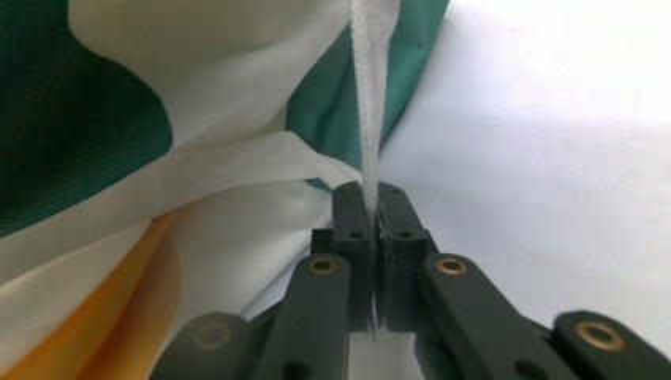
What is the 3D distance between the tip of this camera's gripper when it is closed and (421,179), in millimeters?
52

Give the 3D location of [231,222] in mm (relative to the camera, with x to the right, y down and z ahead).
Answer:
(-45, 14, 151)

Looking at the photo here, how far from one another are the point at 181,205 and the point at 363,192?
90 millimetres

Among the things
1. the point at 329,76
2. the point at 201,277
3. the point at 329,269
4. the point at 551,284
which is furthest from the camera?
the point at 329,76

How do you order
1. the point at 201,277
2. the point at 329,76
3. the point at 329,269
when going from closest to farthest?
the point at 329,269 < the point at 201,277 < the point at 329,76

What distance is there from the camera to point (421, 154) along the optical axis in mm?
161

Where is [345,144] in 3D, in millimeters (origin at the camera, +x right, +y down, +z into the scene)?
(5, -20, 158)

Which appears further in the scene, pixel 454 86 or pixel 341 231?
pixel 454 86

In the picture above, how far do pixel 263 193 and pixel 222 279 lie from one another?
4.0 centimetres

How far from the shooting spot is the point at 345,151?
0.16 meters

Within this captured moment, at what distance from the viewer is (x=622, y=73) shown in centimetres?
15.9

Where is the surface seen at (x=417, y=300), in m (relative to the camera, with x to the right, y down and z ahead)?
(0.019, 0.025, 0.078)

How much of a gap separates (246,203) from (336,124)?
0.179ft

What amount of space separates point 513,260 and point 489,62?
112 mm

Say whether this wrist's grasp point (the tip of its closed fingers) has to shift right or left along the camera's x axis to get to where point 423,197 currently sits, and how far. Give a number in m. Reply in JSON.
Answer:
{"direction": "right", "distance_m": 0.029}

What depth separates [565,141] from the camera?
0.482 feet

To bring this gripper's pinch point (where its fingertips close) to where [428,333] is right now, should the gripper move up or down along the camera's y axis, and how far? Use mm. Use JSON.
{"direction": "down", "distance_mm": 24}

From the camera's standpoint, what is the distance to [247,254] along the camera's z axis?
14.6 centimetres

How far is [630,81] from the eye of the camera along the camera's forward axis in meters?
0.15

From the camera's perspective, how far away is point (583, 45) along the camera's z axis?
0.17 meters

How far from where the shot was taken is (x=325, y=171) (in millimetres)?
152

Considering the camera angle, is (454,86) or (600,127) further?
(454,86)

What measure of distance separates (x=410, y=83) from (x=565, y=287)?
4.26 inches

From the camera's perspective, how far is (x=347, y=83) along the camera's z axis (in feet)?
0.55

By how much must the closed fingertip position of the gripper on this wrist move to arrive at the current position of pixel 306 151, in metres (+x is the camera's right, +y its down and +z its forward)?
(-0.021, -0.023, 0.040)

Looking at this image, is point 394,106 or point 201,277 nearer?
point 201,277
